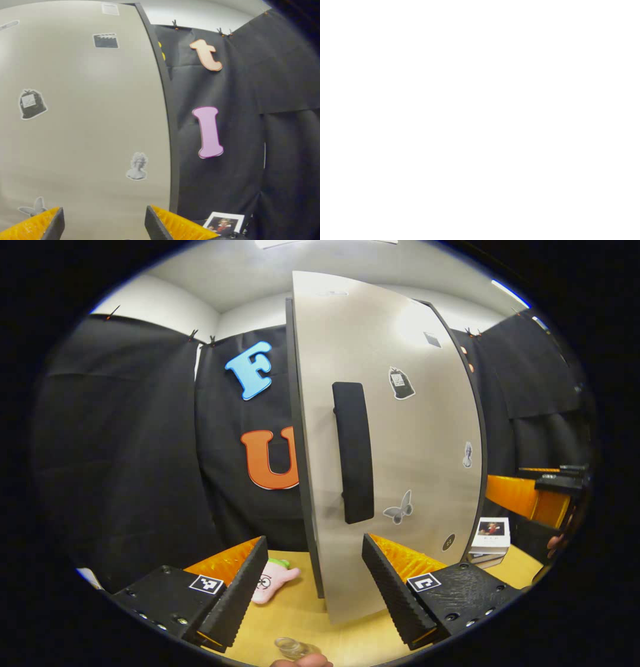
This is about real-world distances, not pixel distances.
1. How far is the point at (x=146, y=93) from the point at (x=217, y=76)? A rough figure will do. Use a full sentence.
Between the point at (x=146, y=93) and the point at (x=217, y=76), the distance is 78 cm.
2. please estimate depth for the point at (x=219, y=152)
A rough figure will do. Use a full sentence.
The z-distance from the camera to the point at (x=219, y=152) is 80 cm.
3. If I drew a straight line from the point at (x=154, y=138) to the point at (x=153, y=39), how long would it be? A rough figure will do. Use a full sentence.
The direct distance between the point at (x=154, y=138) and the point at (x=153, y=39) works out to 24 cm.
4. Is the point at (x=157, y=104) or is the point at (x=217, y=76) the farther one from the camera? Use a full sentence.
Of the pair the point at (x=157, y=104) and the point at (x=217, y=76), the one farther out is the point at (x=217, y=76).
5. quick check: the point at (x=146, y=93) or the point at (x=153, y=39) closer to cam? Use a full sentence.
Of the point at (x=153, y=39) and the point at (x=146, y=93), the one nearer the lens is the point at (x=146, y=93).
